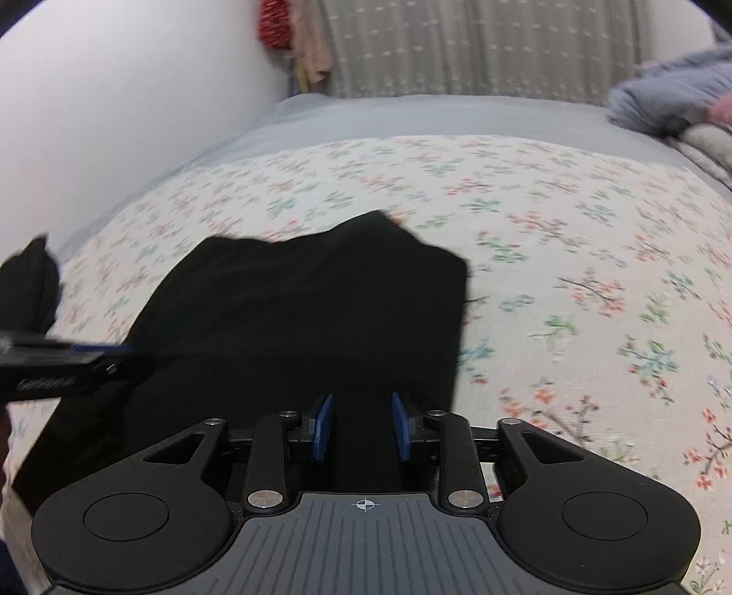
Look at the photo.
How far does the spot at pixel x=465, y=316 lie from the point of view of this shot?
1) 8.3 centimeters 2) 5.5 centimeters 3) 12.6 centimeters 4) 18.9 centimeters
4) 18.9 centimeters
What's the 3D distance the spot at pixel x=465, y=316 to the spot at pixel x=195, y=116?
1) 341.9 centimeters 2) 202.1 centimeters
2) 202.1 centimeters
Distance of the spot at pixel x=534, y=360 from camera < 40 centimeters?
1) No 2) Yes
2) Yes
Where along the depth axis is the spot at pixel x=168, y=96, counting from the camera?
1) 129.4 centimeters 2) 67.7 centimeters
1) 129.4 centimeters
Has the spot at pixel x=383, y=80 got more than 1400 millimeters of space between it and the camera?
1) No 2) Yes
2) Yes
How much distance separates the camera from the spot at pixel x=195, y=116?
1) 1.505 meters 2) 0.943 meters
1) 1.505 meters
